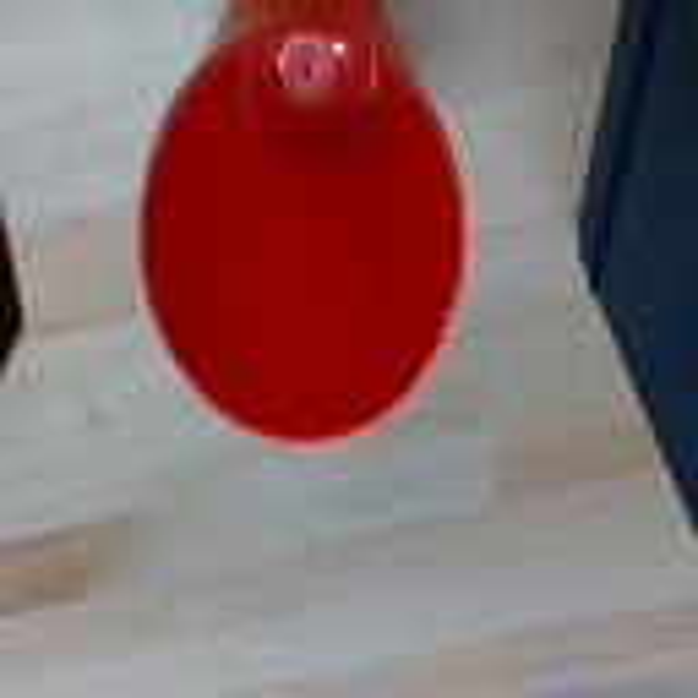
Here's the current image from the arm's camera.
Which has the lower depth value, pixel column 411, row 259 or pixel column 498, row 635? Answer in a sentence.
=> Pixel column 411, row 259 and pixel column 498, row 635 differ in depth, and the closer of them is pixel column 411, row 259.
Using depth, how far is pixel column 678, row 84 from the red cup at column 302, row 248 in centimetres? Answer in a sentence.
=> Going straight from pixel column 678, row 84 to the red cup at column 302, row 248 covers 11.3 cm.
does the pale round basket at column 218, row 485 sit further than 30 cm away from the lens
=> The camera can't see the pale round basket from here.
